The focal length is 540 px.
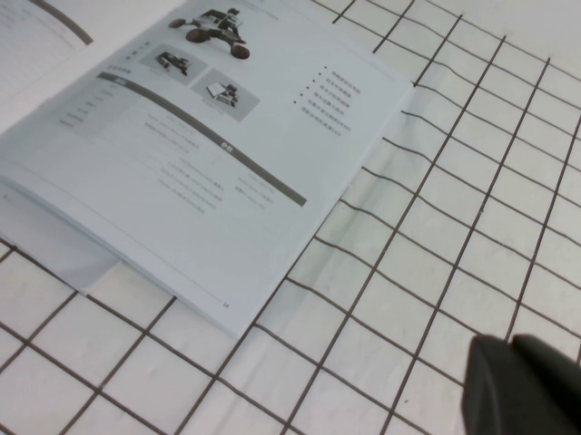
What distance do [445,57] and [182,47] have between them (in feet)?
0.772

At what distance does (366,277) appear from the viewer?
0.358 meters

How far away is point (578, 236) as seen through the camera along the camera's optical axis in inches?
16.47

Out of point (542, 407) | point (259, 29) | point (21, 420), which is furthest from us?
point (259, 29)

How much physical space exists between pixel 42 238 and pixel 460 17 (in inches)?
16.82

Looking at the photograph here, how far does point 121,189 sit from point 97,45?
12.7 centimetres

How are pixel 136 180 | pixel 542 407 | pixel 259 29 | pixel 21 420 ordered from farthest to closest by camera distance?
pixel 259 29 > pixel 136 180 > pixel 21 420 > pixel 542 407

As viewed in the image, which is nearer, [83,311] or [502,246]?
[83,311]

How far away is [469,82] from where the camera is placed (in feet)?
1.589

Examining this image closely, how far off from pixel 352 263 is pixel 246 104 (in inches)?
5.57

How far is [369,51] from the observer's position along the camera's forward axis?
47.7cm

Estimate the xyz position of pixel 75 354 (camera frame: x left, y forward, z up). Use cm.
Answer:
(11.1, 29.6, -7.0)

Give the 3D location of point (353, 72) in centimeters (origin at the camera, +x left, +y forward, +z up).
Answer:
(-5.9, 45.5, 12.7)

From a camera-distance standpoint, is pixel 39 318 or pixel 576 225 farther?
pixel 576 225

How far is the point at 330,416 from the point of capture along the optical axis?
0.308 metres

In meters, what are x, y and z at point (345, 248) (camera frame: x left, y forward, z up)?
(-0.042, 0.366, -0.016)

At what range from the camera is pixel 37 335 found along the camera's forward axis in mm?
297

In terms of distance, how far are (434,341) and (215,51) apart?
265mm

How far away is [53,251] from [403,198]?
239 mm

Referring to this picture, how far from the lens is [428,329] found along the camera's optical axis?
1.145 ft

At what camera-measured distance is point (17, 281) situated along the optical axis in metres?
0.309

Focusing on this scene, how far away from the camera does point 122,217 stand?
336 mm

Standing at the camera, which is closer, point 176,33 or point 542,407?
point 542,407
